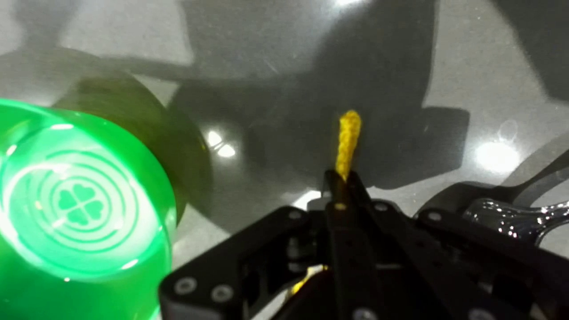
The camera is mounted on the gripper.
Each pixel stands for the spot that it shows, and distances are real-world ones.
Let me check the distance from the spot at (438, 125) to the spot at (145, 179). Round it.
Approximately 14 centimeters.

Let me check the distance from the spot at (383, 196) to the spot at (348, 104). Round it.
Approximately 5 centimeters.

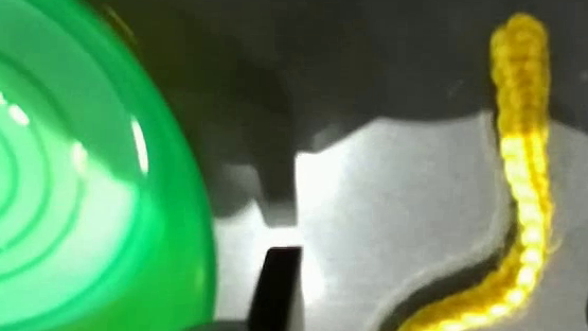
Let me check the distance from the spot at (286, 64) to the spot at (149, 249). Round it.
Approximately 5 centimeters.

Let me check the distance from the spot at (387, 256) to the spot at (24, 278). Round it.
Approximately 8 centimeters.

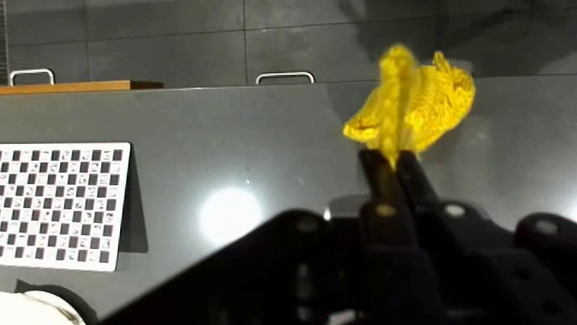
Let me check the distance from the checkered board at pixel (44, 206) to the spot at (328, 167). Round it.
Approximately 48 centimeters.

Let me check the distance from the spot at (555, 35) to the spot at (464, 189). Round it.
Approximately 103 centimeters.

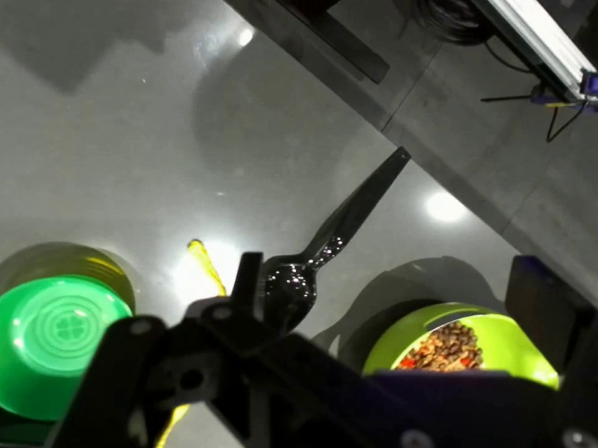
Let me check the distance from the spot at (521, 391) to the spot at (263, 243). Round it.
Approximately 35 centimeters.

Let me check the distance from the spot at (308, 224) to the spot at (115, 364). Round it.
Approximately 35 centimeters.

